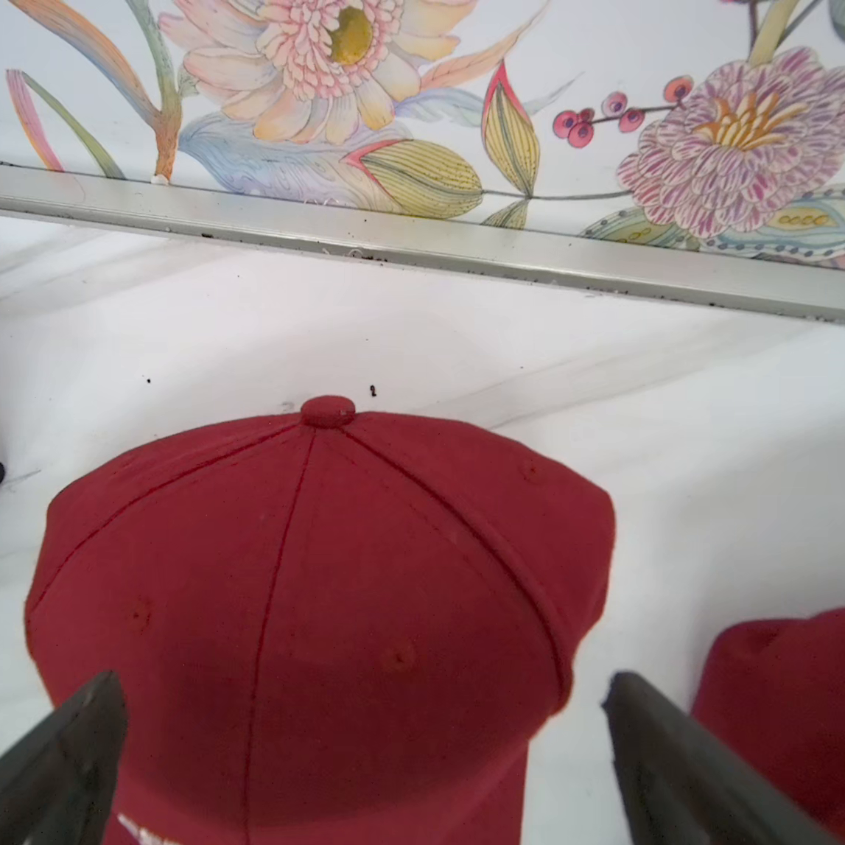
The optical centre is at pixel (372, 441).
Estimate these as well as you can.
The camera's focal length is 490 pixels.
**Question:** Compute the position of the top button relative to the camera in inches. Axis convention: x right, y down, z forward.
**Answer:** (-0.4, -0.1, 5.4)

